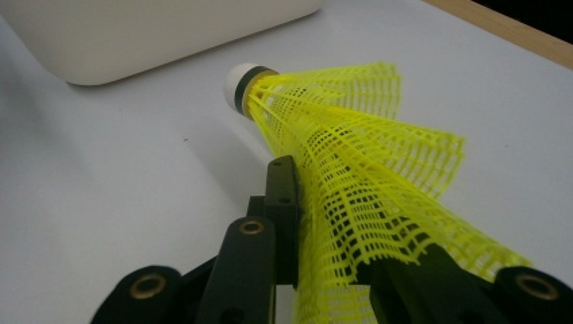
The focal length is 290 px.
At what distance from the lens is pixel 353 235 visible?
0.219ft

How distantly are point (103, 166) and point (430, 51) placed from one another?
267mm

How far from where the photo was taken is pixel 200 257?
5.56 inches

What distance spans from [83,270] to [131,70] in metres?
0.13

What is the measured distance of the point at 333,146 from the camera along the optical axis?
0.280 feet

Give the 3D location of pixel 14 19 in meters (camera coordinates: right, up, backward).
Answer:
(-0.150, 0.079, -0.162)

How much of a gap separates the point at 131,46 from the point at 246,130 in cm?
9.4

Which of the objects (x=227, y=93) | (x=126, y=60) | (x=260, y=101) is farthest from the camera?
(x=126, y=60)

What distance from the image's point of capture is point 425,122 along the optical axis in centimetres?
20.3

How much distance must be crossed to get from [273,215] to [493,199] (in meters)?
0.15

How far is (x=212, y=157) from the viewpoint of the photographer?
17.7cm

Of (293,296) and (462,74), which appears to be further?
(462,74)

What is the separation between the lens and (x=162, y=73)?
0.720ft

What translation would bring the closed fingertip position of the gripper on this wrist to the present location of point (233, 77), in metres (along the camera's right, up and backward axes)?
(-0.032, 0.044, -0.018)

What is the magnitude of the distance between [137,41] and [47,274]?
0.14m

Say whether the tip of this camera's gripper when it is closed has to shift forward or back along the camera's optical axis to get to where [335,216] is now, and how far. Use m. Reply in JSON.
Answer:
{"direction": "back", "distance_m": 0.040}

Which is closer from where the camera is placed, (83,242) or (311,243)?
(311,243)

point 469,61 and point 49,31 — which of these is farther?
point 469,61

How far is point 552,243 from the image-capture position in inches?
6.07

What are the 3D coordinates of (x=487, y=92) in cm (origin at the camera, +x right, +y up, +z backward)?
(15.7, 5.4, -22.7)

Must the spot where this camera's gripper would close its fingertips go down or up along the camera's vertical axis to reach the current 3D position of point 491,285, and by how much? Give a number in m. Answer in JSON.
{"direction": "down", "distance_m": 0.018}

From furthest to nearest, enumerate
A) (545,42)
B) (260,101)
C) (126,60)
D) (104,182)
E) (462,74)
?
(545,42), (462,74), (126,60), (104,182), (260,101)

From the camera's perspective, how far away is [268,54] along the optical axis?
0.24 meters

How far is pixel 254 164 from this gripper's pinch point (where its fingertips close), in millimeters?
69

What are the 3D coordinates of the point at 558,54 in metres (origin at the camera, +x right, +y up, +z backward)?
(0.272, 0.107, -0.292)

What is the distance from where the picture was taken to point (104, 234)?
0.476 ft

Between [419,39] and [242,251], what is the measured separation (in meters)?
0.28
